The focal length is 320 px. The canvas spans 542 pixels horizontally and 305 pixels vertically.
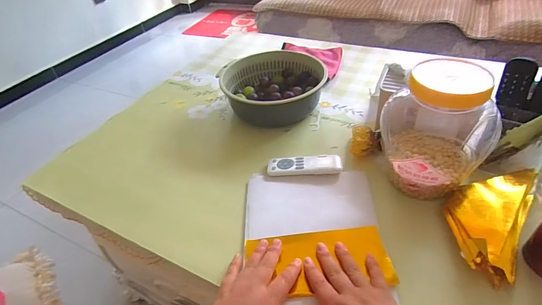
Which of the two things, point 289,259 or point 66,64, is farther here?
point 66,64

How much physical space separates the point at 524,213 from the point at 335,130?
324 mm

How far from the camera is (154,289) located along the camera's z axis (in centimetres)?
72.0

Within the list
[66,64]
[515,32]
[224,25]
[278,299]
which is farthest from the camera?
[224,25]

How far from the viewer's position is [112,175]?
544 millimetres

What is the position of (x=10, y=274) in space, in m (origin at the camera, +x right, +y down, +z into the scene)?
(-0.529, 0.247, 0.649)

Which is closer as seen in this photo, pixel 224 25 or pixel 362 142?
pixel 362 142

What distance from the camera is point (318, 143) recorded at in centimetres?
62.1

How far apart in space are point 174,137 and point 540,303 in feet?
2.036

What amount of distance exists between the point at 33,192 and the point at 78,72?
6.383ft

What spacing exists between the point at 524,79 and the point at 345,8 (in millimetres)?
944

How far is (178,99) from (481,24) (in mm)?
1129

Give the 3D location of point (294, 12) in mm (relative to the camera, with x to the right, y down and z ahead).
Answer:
(107, -628, 1435)

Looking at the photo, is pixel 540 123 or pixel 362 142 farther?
pixel 362 142

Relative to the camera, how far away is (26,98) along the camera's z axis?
198.6 cm

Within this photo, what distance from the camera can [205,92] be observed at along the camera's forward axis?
2.651 ft

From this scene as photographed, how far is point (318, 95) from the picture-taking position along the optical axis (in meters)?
0.679

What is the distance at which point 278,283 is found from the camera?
1.236ft

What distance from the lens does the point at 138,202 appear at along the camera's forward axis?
20.64 inches

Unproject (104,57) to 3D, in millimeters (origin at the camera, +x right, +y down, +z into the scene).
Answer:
(-1287, -737, 2465)

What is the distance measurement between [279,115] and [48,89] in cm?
205.9

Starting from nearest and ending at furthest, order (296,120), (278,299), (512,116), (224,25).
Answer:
(278,299)
(512,116)
(296,120)
(224,25)

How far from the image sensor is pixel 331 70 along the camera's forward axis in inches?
31.94
